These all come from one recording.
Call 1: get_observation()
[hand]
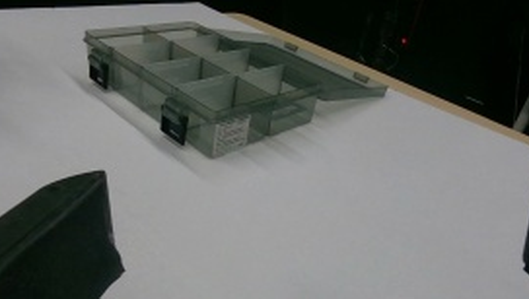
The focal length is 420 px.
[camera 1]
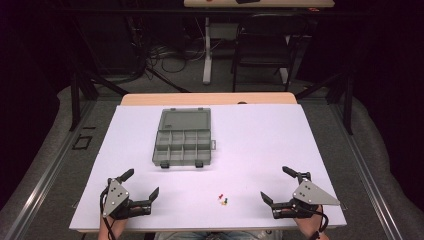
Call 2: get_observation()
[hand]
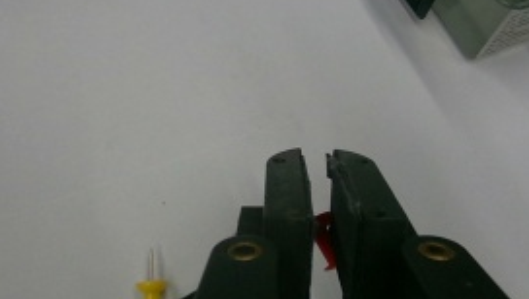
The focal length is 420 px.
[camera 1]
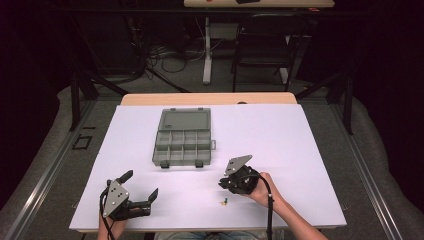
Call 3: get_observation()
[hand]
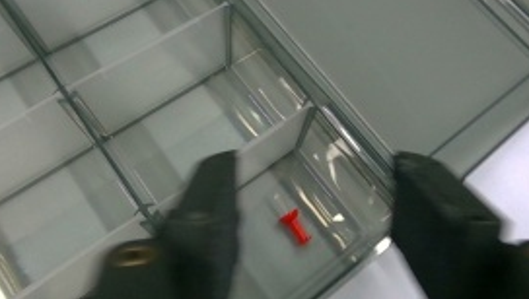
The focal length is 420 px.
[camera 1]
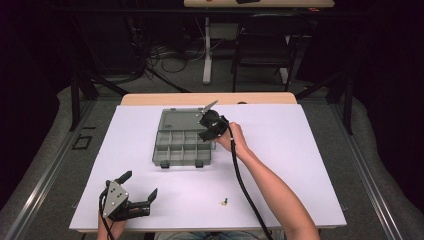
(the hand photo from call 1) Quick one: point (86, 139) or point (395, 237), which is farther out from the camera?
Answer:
Point (86, 139) is further.
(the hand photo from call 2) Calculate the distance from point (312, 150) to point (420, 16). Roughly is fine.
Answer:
That's roughly 72 millimetres.
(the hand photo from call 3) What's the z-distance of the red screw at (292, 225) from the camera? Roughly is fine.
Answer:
The depth is 164 millimetres.
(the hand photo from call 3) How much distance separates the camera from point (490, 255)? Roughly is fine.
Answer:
69 millimetres from the camera.
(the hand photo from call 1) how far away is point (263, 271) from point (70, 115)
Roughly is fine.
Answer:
219 millimetres
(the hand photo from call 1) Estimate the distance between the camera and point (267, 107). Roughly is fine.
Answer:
Approximately 335 millimetres.
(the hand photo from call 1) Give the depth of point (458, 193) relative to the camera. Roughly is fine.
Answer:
I'd estimate 335 millimetres.
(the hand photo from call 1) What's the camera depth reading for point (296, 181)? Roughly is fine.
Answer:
It's 317 millimetres away.
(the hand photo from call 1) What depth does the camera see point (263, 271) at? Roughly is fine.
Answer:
236 millimetres.
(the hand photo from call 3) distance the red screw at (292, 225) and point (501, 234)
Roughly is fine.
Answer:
Straight line: 101 millimetres.
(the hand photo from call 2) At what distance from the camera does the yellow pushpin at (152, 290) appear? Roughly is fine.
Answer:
It's roughly 128 millimetres from the lens.
